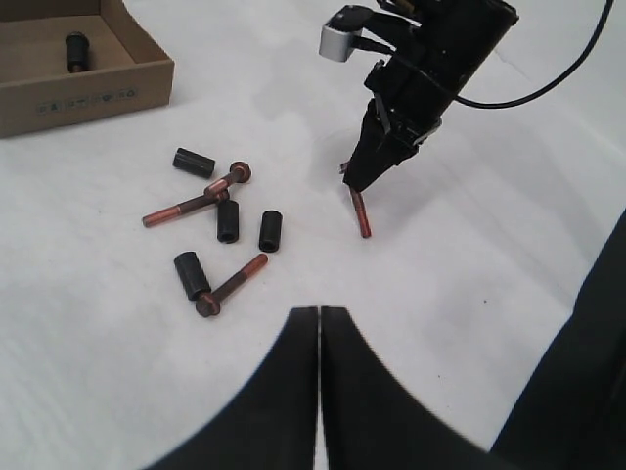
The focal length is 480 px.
**distance from camera to the surface at x=261, y=240, in centimetres? No need to be exact. Number only.**
42

**Distance of the surface at x=365, y=236 from the lens, in centimetres? No need to be exact. Number only.**
47

**Estimate the camera's range to the surface at x=55, y=256. Give it in centimetres. No need to be exact. Number only.**
36

**distance camera the surface at x=259, y=321
Give it in centimetres. No need to be exact. Number only.**
39

**How far from the camera would you say the surface at x=253, y=403 is, in centimetres? No need to be exact. Number only.**
8

